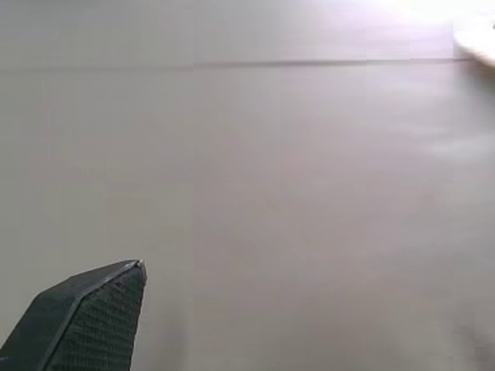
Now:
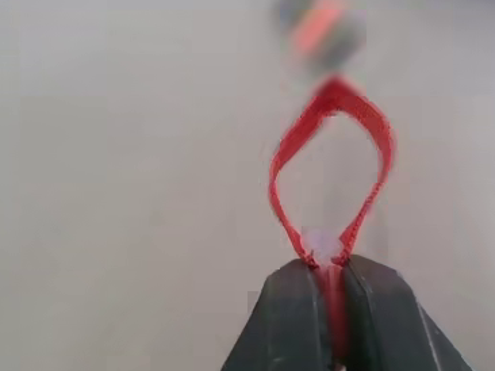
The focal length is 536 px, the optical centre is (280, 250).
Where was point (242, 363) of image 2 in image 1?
on the gripper
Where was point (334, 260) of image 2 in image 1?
out of view
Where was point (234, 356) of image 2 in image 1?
on the gripper
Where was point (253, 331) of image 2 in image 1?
on the gripper
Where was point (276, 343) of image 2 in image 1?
on the gripper
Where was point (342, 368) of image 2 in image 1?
out of view
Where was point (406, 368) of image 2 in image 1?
on the gripper
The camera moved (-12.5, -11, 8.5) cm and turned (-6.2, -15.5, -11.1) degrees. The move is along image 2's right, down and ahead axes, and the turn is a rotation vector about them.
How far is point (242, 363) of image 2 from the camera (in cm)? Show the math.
Same point in image 1: it moves with the camera, so can't triangulate
Depth by eye ≈ 7.0 cm
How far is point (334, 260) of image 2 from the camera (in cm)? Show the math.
Same point in image 1: out of view, so can't triangulate
Depth by eye ≈ 9.7 cm
